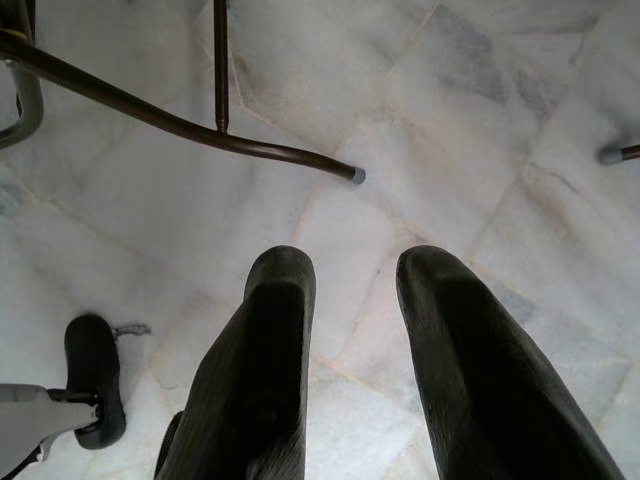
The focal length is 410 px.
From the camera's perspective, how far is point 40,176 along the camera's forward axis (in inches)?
25.43

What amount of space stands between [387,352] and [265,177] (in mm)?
344

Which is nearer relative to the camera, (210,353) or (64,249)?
(210,353)

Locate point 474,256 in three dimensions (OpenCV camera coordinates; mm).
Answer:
(253, 35, 665)

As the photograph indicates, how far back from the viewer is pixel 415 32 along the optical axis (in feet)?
2.23

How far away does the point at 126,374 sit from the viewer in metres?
0.63

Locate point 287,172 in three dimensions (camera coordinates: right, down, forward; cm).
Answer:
(-5.3, -10.2, 66.2)

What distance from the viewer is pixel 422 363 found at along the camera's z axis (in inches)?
3.20

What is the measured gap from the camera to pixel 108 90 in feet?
1.21

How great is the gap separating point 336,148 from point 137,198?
1.084 ft

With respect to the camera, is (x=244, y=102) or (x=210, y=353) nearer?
(x=210, y=353)

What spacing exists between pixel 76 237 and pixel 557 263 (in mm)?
781

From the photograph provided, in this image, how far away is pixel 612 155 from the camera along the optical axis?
2.215ft

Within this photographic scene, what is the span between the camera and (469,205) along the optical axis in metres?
0.67

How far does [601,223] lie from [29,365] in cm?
94.9

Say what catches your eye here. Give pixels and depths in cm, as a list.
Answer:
- tiled floor (479, 121): 67.7 cm

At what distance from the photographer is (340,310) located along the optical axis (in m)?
0.65
